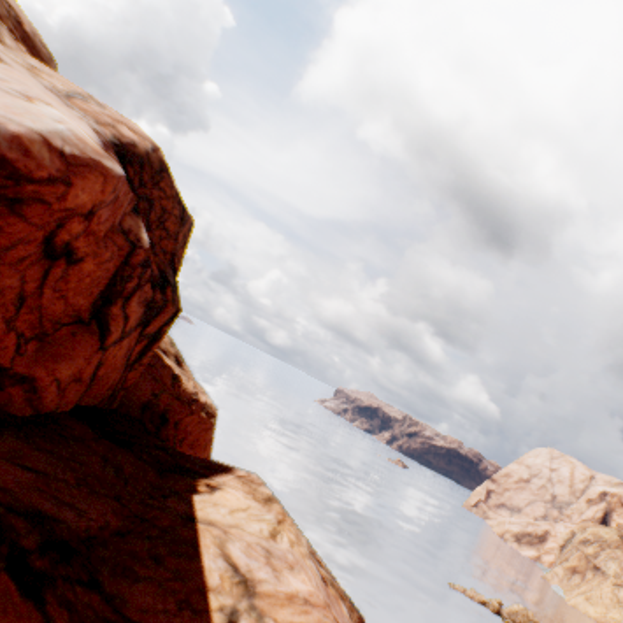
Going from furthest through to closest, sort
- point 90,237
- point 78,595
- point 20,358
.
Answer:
1. point 90,237
2. point 20,358
3. point 78,595

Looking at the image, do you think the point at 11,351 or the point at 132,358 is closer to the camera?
the point at 11,351

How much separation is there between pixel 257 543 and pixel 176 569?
220cm

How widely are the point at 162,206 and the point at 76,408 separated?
6699mm

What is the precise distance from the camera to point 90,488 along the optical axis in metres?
11.3

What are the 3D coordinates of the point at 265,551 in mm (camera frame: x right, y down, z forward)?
(-941, 5257, 12119)

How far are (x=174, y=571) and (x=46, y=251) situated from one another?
667cm

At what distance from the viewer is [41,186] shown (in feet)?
34.1

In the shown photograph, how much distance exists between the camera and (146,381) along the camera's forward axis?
22.5 meters

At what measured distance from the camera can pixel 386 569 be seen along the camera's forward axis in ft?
226

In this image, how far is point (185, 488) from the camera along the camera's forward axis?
13.6 m

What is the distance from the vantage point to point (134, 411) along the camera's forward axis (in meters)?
21.5

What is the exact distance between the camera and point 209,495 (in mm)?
13761

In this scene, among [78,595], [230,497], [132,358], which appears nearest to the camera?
[78,595]

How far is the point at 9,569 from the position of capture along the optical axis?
8080mm

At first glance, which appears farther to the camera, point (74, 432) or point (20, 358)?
point (74, 432)

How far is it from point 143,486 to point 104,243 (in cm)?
575

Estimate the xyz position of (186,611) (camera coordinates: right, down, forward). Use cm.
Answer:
(-212, 524, 977)

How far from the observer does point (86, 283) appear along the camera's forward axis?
1378 centimetres

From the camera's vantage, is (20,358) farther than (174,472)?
No

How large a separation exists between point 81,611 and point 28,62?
50.3 feet

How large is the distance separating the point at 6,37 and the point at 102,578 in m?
16.0

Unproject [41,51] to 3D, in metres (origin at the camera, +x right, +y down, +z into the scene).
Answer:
(-13.13, -12.73, 30.15)
